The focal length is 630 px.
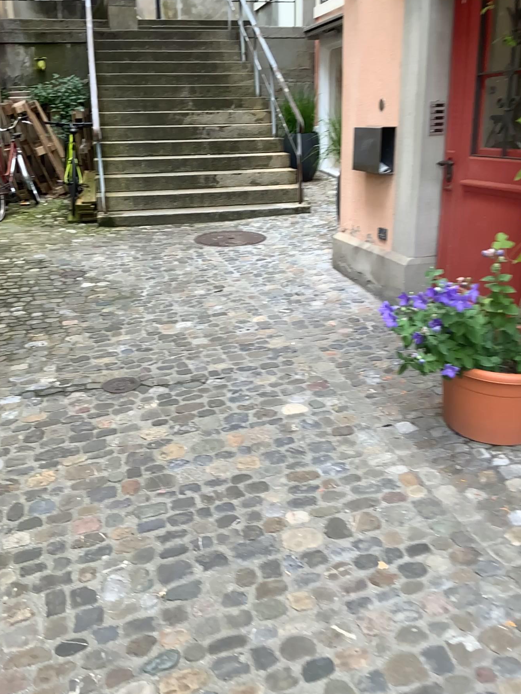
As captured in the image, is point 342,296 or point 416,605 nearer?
point 416,605

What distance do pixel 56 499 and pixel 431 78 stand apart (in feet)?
9.98

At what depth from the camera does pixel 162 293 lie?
4498 millimetres

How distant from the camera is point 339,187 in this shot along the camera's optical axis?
4.61m

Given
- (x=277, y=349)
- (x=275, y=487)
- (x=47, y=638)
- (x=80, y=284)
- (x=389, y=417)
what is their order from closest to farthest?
(x=47, y=638), (x=275, y=487), (x=389, y=417), (x=277, y=349), (x=80, y=284)

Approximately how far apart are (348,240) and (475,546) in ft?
9.65

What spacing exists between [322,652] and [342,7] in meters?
4.00

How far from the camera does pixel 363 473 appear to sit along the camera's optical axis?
2505mm

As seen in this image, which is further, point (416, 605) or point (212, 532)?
point (212, 532)

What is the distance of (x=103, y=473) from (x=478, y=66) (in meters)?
2.89

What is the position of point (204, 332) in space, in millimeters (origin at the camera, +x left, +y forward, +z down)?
(345, 3836, -93)

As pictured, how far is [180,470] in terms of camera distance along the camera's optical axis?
8.38ft

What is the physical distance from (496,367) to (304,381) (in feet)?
3.29

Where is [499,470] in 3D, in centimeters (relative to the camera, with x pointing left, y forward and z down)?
(-94, 250, 49)

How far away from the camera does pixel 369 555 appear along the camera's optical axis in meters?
2.09

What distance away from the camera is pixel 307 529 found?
222 cm

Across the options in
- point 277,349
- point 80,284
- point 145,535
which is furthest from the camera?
point 80,284

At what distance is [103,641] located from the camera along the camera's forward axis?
1.82 metres

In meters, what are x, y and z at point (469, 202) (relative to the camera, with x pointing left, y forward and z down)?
(-1.20, 3.58, -0.83)

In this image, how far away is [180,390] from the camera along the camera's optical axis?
3.15m

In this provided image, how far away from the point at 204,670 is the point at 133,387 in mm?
1686

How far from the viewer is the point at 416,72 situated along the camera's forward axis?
364 centimetres

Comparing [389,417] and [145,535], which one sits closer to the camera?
[145,535]
